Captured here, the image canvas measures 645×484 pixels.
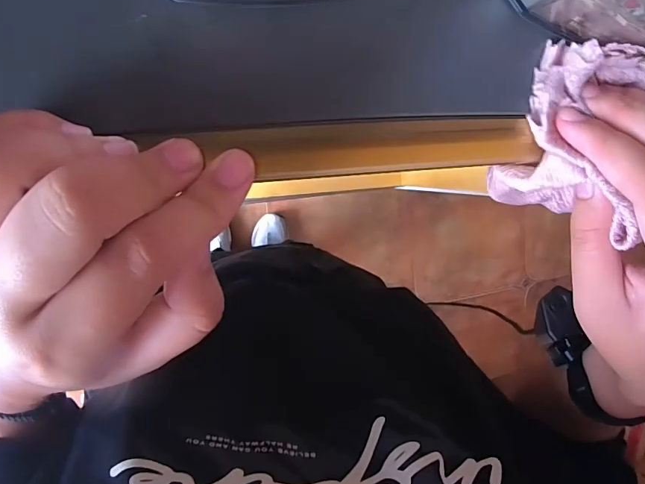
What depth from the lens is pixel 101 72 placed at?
13.3 centimetres

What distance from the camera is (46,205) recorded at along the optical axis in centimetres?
9.1

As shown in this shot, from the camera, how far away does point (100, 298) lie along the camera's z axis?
11.1 cm

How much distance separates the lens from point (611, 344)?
180mm

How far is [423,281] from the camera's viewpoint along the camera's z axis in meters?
1.636

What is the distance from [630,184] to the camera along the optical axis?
0.460 feet

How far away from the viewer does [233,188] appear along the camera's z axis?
14.0 centimetres

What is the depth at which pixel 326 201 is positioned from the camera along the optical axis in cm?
149.1
